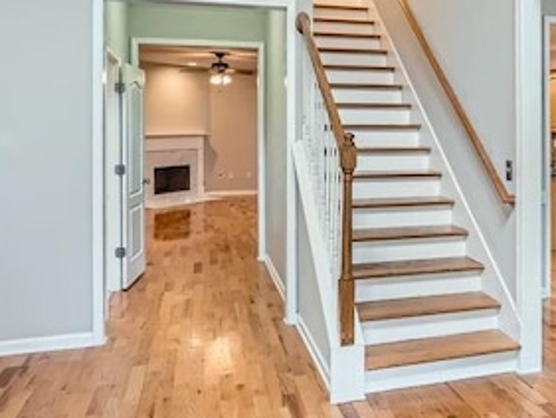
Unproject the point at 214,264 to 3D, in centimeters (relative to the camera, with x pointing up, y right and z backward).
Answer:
(-51, -57, -618)

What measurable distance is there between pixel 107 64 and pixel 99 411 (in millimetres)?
2661

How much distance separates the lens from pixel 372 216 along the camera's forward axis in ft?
13.0

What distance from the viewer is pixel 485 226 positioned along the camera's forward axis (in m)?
3.52

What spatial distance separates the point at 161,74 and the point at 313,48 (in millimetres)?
7987

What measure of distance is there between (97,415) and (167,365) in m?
0.58

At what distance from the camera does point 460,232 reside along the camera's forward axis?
3692 mm

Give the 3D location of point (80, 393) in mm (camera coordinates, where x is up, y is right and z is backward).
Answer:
(-910, -967, -3416)

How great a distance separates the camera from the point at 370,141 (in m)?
4.43

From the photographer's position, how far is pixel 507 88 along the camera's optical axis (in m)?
3.11

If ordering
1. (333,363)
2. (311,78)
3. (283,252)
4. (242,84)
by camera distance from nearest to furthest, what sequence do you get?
(333,363) → (311,78) → (283,252) → (242,84)

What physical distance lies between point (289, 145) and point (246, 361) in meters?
1.36

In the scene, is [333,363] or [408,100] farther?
[408,100]

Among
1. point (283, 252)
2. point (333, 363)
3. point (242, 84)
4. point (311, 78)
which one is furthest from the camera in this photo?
point (242, 84)

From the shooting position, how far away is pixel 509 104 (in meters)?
3.10

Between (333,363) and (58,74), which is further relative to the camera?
(58,74)

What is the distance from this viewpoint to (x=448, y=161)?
4.05 meters

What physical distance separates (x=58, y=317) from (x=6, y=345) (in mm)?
303

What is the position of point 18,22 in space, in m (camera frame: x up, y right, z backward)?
(1.14, -1.52, -3.74)

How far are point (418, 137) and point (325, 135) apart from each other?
1.24 meters

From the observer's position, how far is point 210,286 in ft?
17.5

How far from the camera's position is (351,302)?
9.74 ft

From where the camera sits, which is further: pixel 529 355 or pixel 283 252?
pixel 283 252
